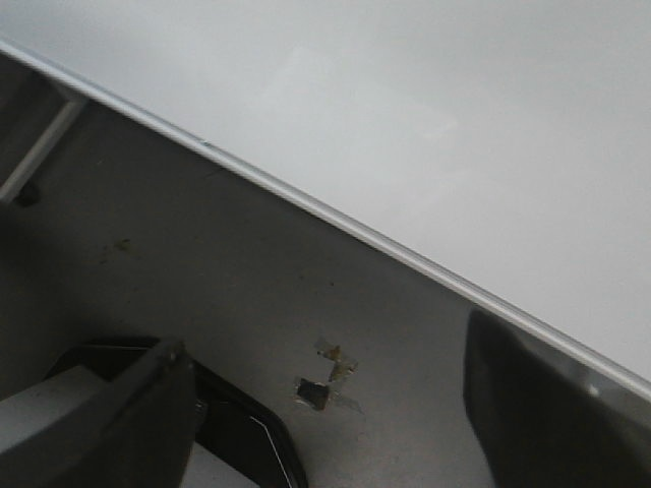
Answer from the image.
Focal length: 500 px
Q: At what distance from the camera does pixel (282, 22) appear?
A: 0.350 m
Q: Tell me the distance between the camera and pixel (119, 347).
A: 0.949 m
Q: What's the distance from my viewpoint to pixel (71, 472)?
A: 0.064 m
Q: how about pixel (481, 186), is it farther than 0.2 m from the camera
A: Yes
